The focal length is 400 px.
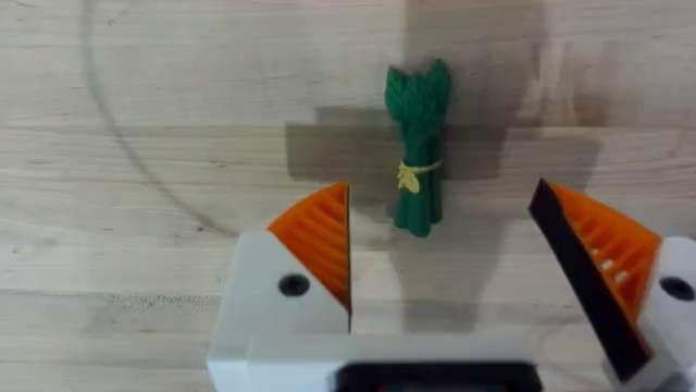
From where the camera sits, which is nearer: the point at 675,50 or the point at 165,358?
the point at 675,50

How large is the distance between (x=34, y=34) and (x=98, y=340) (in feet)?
0.727

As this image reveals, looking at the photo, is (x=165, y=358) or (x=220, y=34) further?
(x=165, y=358)

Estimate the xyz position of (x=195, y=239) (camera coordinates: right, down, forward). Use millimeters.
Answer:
(-97, 26, 260)

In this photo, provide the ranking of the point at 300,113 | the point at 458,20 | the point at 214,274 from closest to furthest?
1. the point at 458,20
2. the point at 300,113
3. the point at 214,274

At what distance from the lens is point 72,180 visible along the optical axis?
242 mm

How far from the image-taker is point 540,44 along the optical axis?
0.191 meters

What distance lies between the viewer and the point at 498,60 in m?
0.195

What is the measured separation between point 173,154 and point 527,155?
0.660 ft

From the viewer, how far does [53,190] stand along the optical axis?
0.245 metres

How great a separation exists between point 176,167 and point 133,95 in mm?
45

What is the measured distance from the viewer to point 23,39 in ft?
0.669

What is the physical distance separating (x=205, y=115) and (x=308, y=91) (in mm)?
59

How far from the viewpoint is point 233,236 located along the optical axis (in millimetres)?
255

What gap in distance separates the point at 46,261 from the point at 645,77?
38.1cm

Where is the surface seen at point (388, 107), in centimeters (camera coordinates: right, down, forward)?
(2.2, -4.7, 19.9)

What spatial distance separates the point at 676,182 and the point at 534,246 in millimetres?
84

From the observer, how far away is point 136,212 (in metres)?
0.251

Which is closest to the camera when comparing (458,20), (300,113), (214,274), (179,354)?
(458,20)

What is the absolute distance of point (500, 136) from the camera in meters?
0.214

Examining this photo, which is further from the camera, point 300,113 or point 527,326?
point 527,326

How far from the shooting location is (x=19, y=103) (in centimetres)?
22.0

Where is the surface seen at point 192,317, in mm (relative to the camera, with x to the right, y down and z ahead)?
(-113, 87, 292)
